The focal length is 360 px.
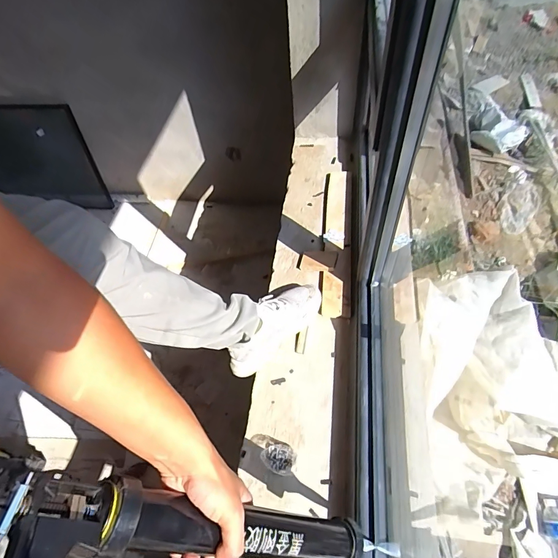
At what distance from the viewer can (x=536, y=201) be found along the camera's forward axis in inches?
93.36

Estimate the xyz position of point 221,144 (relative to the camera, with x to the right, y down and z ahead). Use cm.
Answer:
(-31.4, -72.9, 196.5)

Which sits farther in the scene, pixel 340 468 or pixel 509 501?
pixel 509 501

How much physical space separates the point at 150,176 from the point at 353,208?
1.537m

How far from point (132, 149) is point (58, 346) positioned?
2112 mm

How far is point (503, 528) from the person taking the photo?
1.205 meters

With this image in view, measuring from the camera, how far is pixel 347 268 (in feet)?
3.173

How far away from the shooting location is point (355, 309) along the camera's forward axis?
89.6 centimetres

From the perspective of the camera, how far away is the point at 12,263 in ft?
0.894

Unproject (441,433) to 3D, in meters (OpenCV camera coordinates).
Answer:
(0.543, 0.519, 1.214)

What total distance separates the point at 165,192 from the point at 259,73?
41.40 inches

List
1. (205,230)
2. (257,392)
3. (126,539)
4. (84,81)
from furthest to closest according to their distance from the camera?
(205,230) > (84,81) > (257,392) > (126,539)

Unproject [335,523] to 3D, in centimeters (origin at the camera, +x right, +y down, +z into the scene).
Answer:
(8.2, 35.9, 53.2)

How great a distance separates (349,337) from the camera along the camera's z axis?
2.852 ft

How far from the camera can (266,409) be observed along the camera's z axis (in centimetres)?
80.0

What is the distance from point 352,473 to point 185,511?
422 mm

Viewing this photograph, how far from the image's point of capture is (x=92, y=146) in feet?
6.841

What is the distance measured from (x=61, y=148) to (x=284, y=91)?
139.4cm

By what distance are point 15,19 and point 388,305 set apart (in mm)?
2003

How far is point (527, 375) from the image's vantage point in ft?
3.570

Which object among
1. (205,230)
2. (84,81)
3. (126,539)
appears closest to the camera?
(126,539)

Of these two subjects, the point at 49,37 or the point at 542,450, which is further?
the point at 49,37
